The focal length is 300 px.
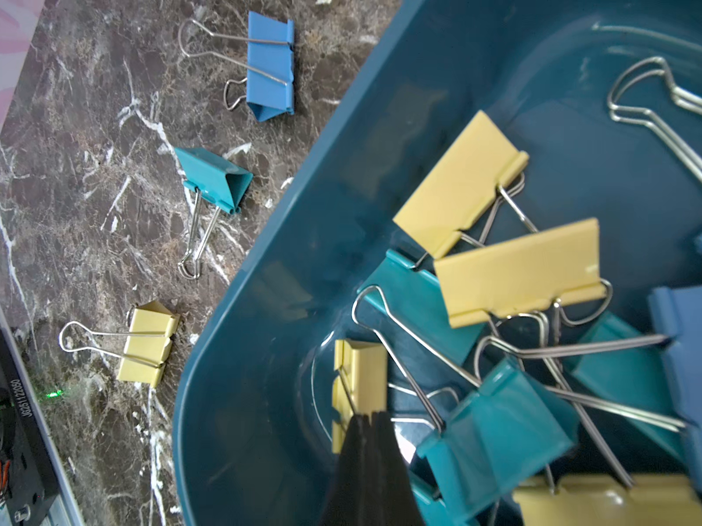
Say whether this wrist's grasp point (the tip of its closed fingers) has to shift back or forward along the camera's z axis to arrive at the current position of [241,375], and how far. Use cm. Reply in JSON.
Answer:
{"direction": "forward", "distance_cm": 2.8}

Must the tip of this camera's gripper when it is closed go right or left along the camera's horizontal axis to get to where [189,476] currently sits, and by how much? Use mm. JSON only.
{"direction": "left", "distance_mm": 62}

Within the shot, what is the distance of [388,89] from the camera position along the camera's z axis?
0.281ft

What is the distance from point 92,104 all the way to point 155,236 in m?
0.159

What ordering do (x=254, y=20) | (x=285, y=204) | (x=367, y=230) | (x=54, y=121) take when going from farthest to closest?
(x=54, y=121), (x=254, y=20), (x=367, y=230), (x=285, y=204)

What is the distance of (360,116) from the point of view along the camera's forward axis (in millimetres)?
85

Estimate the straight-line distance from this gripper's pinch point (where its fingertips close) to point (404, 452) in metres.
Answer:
0.052

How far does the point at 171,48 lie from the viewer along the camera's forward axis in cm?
23.7

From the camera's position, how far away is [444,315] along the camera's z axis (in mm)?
119

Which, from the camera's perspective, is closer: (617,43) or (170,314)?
(617,43)

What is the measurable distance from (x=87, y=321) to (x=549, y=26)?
0.372 metres

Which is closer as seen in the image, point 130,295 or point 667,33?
point 667,33

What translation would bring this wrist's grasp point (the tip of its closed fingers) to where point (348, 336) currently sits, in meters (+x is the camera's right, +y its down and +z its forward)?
(-0.006, -0.017, 0.051)

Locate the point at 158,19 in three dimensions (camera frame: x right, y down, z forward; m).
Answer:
(-0.155, -0.184, 0.247)

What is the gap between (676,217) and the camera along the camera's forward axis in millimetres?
97

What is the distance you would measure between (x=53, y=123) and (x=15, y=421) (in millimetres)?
279

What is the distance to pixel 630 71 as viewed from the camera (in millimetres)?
103

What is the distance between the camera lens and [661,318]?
0.086 metres

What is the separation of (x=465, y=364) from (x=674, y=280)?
0.248ft

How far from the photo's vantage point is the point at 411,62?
84mm

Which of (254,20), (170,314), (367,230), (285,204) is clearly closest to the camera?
(285,204)

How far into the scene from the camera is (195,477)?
10.8 cm

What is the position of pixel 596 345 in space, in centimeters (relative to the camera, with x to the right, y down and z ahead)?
(8.1, 2.5, 9.4)

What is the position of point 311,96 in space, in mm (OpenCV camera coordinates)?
(-23, -91, 174)

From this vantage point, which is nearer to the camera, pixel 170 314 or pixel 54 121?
pixel 170 314

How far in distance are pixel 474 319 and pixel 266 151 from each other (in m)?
0.153
